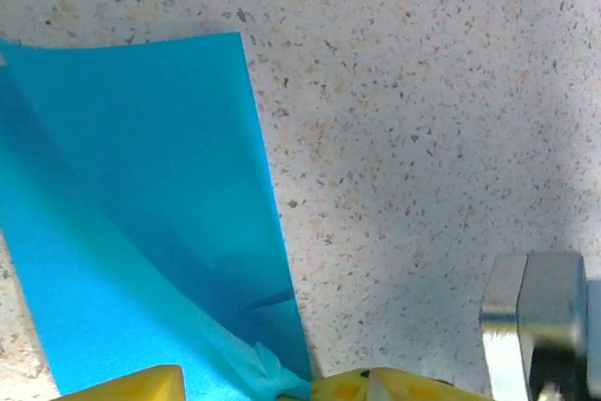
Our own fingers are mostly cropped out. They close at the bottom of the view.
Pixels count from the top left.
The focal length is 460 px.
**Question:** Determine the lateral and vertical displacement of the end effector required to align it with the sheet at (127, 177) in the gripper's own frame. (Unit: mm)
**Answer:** Left by 51 mm; up by 15 mm

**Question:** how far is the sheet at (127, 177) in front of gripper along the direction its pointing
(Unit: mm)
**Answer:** 80 mm

